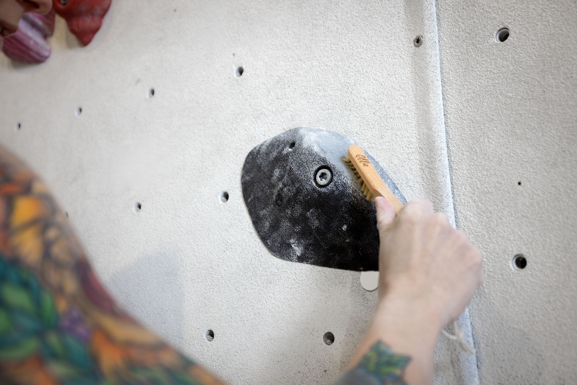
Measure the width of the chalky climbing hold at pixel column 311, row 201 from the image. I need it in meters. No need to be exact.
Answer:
0.17 metres
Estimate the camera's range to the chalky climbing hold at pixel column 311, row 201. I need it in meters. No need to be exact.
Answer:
0.50 metres
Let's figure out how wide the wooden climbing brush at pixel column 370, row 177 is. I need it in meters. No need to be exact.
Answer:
0.02 metres
